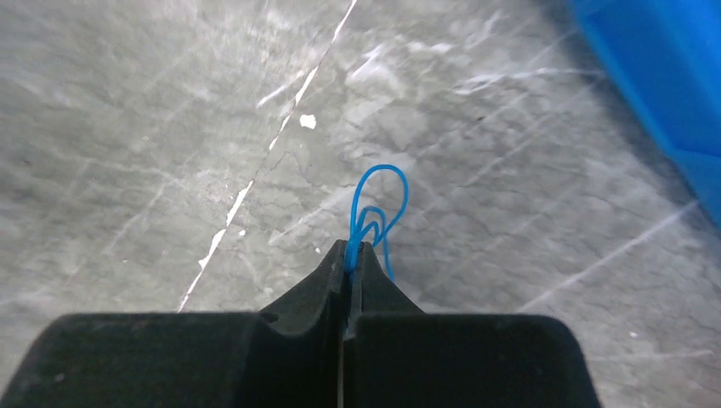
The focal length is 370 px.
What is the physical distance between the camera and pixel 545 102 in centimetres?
16.5

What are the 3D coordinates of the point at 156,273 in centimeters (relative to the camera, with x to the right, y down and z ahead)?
(-10.2, 3.4, 17.7)

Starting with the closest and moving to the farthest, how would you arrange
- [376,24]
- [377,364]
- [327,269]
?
[377,364]
[327,269]
[376,24]

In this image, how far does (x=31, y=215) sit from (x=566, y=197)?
0.25m

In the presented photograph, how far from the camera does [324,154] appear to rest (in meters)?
0.17

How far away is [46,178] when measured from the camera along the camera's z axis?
16.5 centimetres

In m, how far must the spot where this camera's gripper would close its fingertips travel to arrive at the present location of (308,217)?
0.04

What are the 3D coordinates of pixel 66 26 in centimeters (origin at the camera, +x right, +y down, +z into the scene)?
(-12.4, -7.2, 15.1)

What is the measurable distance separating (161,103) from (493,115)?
5.76 inches

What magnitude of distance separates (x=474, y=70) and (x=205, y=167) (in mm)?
128

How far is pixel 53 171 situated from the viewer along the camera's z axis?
0.16 meters

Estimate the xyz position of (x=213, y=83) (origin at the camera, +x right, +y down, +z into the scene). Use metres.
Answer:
(-0.066, -0.051, 0.158)

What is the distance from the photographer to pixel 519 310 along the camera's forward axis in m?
0.19

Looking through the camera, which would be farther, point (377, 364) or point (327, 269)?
point (327, 269)

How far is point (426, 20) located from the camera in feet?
0.51

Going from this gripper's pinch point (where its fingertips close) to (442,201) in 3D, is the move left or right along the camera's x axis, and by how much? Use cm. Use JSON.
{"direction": "right", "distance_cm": 4.1}

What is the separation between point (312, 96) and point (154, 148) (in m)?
0.07

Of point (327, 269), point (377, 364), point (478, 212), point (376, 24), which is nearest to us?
point (377, 364)

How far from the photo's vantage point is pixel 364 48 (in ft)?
0.52

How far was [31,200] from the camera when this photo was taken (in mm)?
167

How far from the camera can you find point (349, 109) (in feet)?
0.53

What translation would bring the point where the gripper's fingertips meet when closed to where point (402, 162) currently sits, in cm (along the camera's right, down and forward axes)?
(2.2, -3.7, 2.0)

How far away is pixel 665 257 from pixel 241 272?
0.698ft

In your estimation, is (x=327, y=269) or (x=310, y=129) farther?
(x=310, y=129)

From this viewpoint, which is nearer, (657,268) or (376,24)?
(376,24)

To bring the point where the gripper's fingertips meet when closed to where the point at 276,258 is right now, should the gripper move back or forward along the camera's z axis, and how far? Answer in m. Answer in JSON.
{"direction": "forward", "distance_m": 0.029}

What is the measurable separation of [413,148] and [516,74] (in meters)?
0.06
